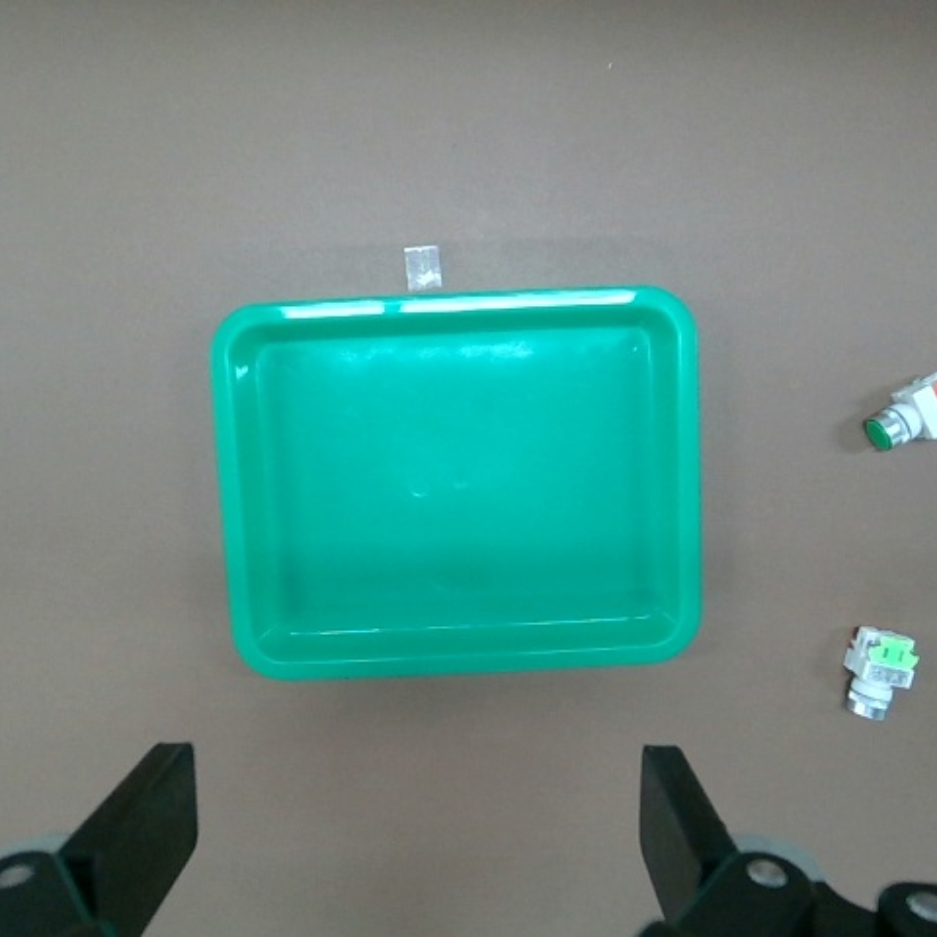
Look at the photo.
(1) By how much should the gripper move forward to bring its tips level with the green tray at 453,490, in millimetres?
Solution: About 388 mm along the axis.
